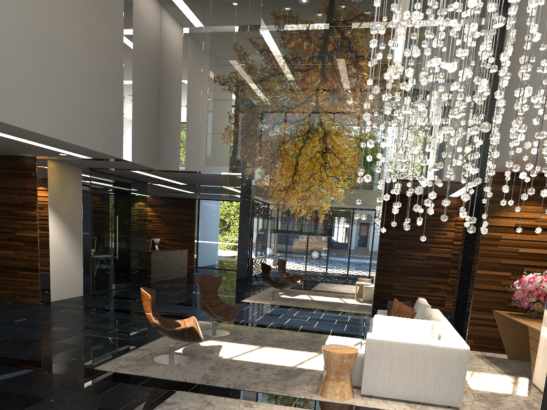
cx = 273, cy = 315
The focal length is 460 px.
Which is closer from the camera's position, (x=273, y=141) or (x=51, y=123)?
(x=51, y=123)

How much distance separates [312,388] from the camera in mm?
5128

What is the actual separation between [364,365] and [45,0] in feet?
20.6

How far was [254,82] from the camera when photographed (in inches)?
313

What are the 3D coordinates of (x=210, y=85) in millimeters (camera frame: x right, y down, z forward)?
(-1117, -4060, 8130)

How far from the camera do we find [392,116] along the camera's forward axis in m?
8.41

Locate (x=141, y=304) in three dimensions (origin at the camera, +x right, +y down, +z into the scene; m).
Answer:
(-2.81, -0.25, 9.84)

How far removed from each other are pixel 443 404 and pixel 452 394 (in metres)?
0.15

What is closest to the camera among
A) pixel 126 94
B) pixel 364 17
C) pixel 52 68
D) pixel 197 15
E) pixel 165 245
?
pixel 52 68

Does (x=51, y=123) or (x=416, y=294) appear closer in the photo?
(x=51, y=123)

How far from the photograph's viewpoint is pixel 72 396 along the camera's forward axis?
4479 mm

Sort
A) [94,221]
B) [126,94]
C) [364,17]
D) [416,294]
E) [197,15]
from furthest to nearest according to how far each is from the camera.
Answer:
[416,294]
[94,221]
[197,15]
[126,94]
[364,17]

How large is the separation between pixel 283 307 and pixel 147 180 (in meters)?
5.46

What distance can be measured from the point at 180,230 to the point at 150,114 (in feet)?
32.8

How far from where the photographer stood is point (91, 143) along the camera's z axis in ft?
24.0

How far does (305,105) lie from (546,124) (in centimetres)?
419

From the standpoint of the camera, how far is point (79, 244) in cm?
1012

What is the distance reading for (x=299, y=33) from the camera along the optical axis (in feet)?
25.1

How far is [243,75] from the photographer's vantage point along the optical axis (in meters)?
7.97

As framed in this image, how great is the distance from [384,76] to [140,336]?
211 inches

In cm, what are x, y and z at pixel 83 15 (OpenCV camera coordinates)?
(-282, -446, 684)

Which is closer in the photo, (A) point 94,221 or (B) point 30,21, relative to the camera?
(B) point 30,21

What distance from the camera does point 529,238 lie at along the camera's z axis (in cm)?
699
